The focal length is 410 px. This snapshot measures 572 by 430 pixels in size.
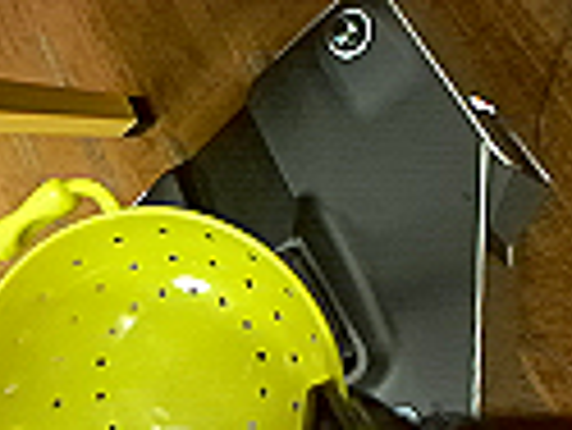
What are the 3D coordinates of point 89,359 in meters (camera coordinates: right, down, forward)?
(-0.063, 0.046, 0.131)

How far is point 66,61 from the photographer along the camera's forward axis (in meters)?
1.234

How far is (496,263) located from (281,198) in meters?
0.276

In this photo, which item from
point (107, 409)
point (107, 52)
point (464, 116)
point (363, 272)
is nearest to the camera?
point (107, 409)

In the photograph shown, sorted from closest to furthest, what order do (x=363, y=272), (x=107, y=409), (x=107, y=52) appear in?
(x=107, y=409) → (x=363, y=272) → (x=107, y=52)

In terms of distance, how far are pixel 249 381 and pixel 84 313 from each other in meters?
0.057

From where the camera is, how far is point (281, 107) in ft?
1.816

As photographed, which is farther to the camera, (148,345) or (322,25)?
(322,25)

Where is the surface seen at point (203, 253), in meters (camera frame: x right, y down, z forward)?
(-0.026, 0.012, 0.131)

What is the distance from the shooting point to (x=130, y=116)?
3.277 ft

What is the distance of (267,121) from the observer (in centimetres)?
56.8

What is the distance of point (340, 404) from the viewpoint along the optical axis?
0.395ft

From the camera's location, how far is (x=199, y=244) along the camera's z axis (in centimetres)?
12.8

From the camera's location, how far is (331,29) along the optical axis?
0.497 meters

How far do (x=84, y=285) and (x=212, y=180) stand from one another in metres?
0.565

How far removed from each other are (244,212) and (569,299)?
1.738 ft

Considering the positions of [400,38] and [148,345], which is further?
[400,38]

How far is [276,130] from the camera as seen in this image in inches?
22.06

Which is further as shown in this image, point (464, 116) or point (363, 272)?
point (363, 272)

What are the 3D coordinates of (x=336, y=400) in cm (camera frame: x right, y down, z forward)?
(1.5, 5.5, 12.2)

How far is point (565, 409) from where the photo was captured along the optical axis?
66.6cm

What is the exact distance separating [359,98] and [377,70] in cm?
3.6

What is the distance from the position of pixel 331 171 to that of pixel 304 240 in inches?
3.71
